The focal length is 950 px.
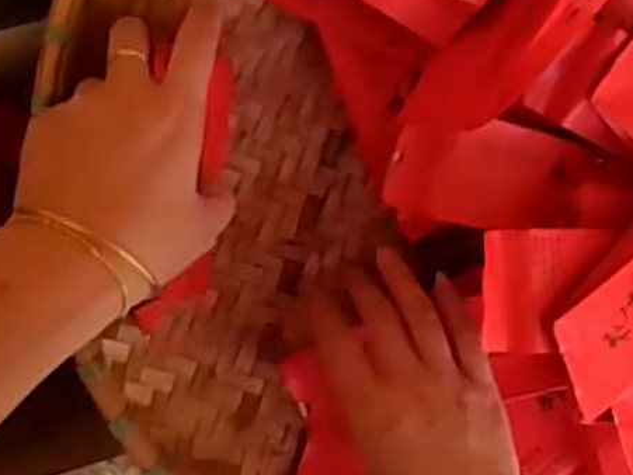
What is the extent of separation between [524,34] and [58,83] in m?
0.21

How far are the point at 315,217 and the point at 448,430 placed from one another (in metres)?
0.15

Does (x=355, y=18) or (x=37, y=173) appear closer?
(x=37, y=173)

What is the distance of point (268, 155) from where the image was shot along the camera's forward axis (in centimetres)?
50.8

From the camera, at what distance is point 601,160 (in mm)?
504

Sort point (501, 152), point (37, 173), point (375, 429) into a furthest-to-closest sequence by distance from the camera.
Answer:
point (501, 152) → point (375, 429) → point (37, 173)

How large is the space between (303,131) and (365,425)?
16.5cm

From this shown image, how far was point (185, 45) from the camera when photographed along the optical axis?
0.42 meters

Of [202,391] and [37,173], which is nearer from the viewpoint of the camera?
[37,173]

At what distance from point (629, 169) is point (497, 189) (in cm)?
6.9

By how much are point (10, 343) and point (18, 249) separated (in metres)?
0.03

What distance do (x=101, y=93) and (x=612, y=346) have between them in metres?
0.25

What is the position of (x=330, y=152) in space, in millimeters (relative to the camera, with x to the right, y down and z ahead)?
(8, -46, 516)

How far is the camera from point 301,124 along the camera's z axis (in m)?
0.51

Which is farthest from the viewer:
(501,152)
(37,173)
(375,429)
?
(501,152)

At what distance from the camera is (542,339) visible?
0.43 meters

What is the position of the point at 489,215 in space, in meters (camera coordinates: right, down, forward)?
(0.089, -0.011, 0.486)

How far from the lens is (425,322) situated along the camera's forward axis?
1.508ft

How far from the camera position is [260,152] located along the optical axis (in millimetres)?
507

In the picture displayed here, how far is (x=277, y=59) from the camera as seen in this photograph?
50.5cm

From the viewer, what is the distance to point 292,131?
51.0 cm

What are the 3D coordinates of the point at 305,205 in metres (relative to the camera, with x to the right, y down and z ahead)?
(-0.006, -0.017, 0.515)
